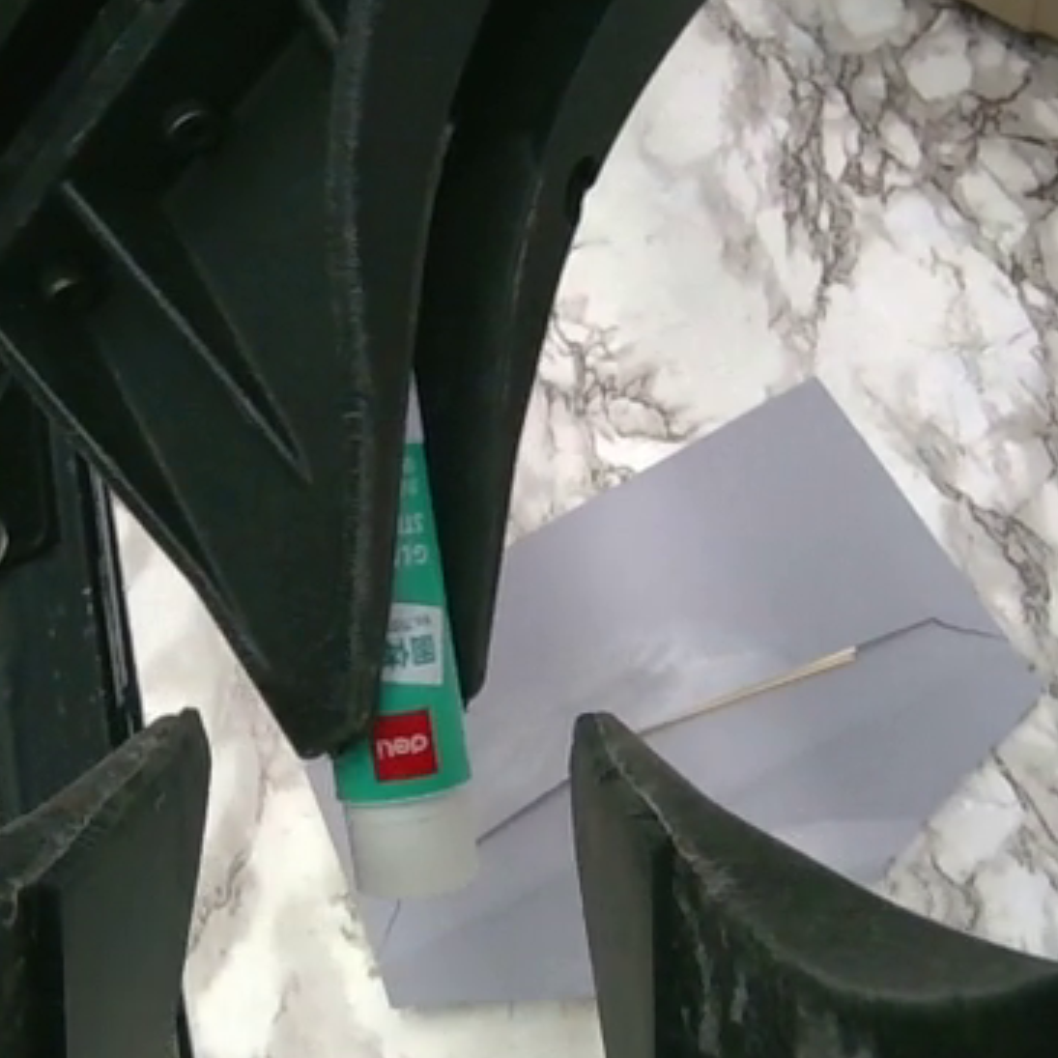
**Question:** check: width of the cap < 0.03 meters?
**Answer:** yes

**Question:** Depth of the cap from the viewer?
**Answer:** about 0.151 meters

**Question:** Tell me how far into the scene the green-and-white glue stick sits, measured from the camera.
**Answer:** about 0.150 meters

